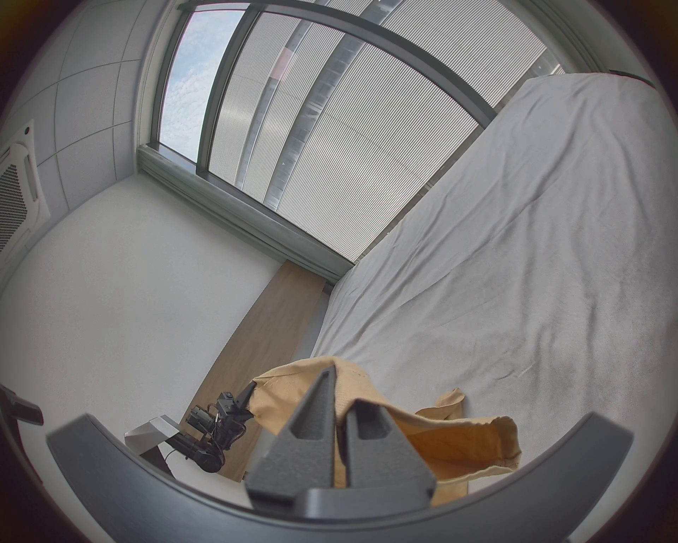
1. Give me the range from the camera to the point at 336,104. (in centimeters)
Its depth is about 86.5 centimeters.
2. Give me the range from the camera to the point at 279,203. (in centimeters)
Its depth is about 138.6 centimeters.
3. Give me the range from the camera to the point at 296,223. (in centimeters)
Its depth is about 146.5 centimeters.
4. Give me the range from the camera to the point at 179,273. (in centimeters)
Its depth is about 104.3 centimeters.
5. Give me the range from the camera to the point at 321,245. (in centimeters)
Its depth is about 149.2 centimeters.
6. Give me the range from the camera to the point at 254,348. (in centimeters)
Its depth is about 99.1 centimeters.
